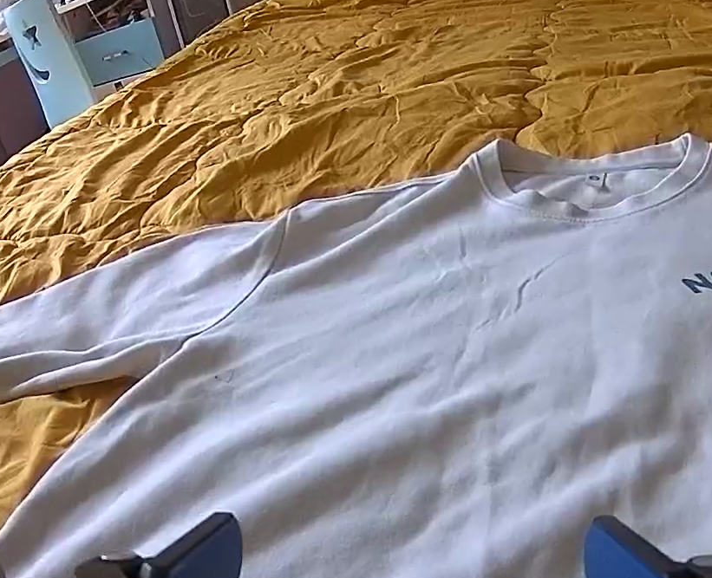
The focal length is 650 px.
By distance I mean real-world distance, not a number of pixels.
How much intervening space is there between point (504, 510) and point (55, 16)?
4.474 ft

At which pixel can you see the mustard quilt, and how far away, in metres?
(552,13), 1.132 metres

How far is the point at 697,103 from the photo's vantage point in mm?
550

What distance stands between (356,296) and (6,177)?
2.085ft

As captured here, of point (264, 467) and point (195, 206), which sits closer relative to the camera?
point (264, 467)

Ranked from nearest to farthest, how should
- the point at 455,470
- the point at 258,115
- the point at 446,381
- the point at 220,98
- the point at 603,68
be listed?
the point at 455,470 < the point at 446,381 < the point at 603,68 < the point at 258,115 < the point at 220,98

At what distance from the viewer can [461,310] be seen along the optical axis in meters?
0.367

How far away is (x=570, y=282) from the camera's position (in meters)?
0.368

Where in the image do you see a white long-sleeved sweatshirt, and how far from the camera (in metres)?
(466, 352), 0.328 metres

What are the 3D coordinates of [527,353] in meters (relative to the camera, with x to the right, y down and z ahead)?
(0.085, 0.032, 0.314)

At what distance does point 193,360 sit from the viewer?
1.183 feet

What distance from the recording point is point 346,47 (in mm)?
1126

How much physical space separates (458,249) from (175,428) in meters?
0.217

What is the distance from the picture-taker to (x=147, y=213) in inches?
23.89

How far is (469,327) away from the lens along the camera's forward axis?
347mm

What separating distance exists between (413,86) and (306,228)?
1.212 feet

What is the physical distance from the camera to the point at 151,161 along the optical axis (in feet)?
2.337

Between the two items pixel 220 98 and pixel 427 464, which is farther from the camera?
pixel 220 98

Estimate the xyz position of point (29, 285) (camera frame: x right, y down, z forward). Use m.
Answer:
(-0.298, -0.011, 0.542)
